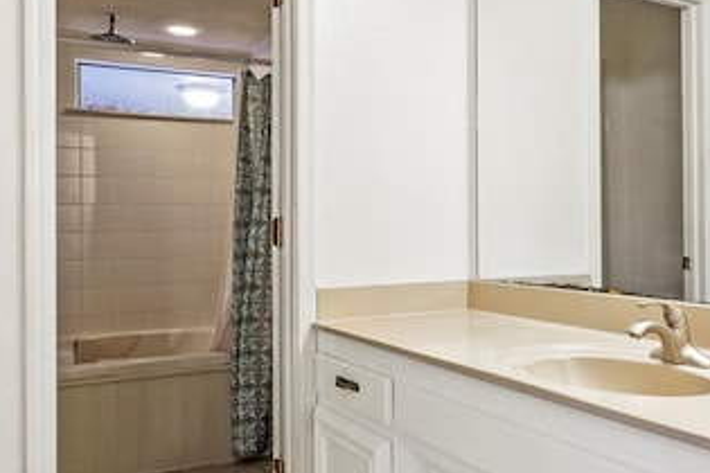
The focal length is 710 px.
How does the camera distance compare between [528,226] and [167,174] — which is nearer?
[528,226]

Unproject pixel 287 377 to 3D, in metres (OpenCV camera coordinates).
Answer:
(-0.19, 0.41, 2.14)

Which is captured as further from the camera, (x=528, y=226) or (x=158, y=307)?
(x=158, y=307)

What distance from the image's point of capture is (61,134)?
416cm

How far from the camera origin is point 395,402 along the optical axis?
162cm

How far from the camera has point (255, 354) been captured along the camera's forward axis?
3368 millimetres

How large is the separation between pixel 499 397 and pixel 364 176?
1.03 m

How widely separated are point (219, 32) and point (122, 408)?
6.83ft

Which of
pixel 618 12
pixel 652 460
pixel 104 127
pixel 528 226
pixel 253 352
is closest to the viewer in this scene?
pixel 652 460

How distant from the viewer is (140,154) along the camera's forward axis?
431cm

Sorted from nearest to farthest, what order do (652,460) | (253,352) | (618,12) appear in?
(652,460) → (618,12) → (253,352)

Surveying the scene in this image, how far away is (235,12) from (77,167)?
4.19ft

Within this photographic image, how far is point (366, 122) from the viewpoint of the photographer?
7.04 ft

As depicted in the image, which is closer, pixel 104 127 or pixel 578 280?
pixel 578 280

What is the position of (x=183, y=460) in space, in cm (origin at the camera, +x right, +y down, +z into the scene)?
(-75, 101, 334)

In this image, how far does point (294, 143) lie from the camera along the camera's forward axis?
2.09m

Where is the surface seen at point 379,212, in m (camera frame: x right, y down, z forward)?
(0.08, -0.07, 2.16)

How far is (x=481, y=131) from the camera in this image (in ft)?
7.37

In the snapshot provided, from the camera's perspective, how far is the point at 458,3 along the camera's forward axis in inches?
89.8

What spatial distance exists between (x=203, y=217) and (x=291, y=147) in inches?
97.7

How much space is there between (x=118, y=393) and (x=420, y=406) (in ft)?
6.88

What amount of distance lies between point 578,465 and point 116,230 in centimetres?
365

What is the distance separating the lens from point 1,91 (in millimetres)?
1805
